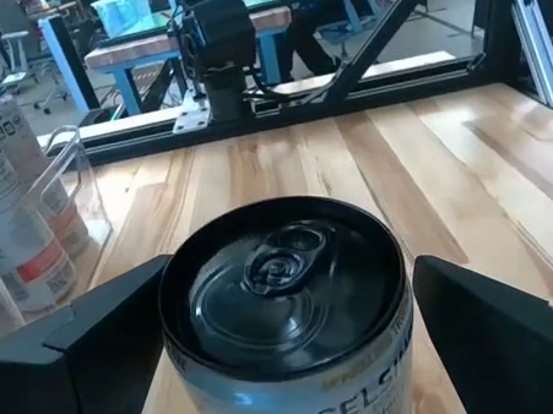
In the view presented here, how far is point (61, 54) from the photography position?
2808 mm

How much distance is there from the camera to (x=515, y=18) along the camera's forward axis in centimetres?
46.7

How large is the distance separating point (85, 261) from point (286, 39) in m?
1.391

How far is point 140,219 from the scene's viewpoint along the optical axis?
41.1 cm

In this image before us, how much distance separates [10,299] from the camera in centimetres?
24.4

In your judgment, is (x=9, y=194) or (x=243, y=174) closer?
(x=9, y=194)

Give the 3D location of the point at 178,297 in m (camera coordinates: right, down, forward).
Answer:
(-0.023, 0.021, 0.094)

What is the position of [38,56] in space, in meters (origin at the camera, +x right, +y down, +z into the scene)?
(-2.537, -1.602, 4.122)

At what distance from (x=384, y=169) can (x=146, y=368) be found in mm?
352

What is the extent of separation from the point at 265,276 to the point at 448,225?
10.27 inches

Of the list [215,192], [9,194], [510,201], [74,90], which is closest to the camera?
[9,194]

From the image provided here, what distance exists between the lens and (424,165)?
1.291 feet

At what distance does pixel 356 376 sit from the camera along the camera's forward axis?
78 mm

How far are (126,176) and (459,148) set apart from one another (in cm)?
38.9

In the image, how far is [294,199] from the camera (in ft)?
0.358

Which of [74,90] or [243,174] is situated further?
[74,90]

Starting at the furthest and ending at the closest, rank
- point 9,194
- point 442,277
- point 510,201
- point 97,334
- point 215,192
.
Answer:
point 215,192, point 510,201, point 9,194, point 442,277, point 97,334

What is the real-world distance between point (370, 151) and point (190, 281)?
371 mm

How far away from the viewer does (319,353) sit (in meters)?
0.078

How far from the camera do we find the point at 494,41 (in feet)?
1.626

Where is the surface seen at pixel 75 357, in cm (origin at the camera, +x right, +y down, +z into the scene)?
(-3.0, 2.3, 5.9)

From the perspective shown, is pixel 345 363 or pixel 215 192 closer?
pixel 345 363

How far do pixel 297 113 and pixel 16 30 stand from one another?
15.107 ft
